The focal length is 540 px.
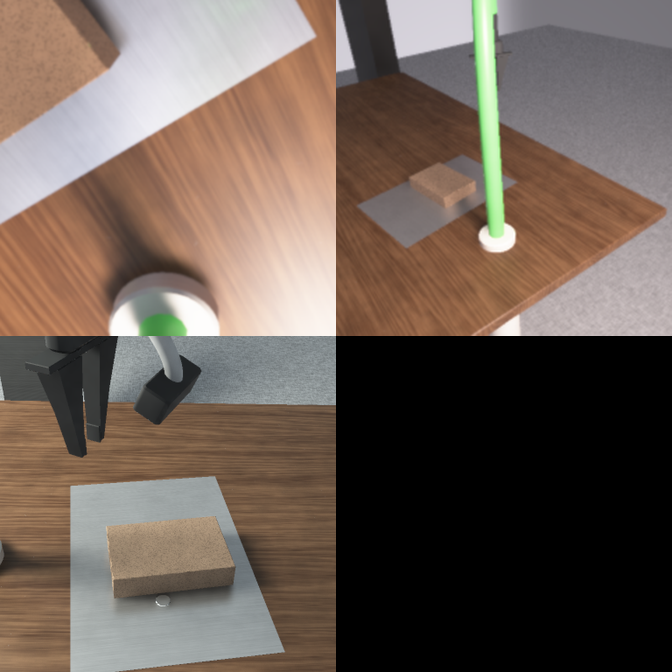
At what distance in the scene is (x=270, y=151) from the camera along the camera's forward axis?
0.387m

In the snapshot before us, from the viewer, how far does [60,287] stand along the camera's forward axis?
18.44 inches

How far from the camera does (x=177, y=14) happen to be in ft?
1.143

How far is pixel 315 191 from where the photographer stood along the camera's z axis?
1.307 feet

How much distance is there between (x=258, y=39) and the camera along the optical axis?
1.147ft

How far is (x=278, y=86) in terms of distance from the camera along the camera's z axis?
36.3 cm

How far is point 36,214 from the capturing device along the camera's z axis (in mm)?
436

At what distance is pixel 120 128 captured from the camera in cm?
39.3

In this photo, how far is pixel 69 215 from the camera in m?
0.434

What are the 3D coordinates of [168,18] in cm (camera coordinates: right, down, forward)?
(0.0, -9.7, 35.1)

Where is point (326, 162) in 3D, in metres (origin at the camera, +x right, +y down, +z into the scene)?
(0.116, -0.004, 0.386)
